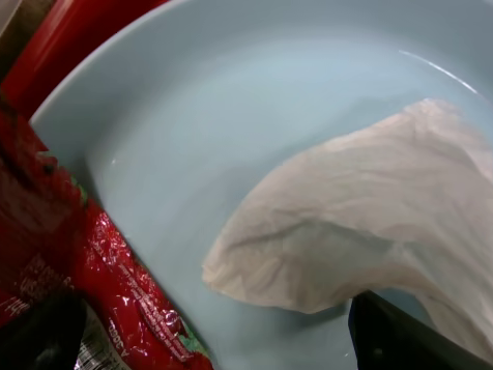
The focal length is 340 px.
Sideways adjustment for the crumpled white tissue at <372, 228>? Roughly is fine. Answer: right: 0.05 m
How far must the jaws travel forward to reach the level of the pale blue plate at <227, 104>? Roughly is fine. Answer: roughly 0.03 m
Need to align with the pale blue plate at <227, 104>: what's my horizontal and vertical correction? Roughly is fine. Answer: right: 0.00 m; up: 0.05 m
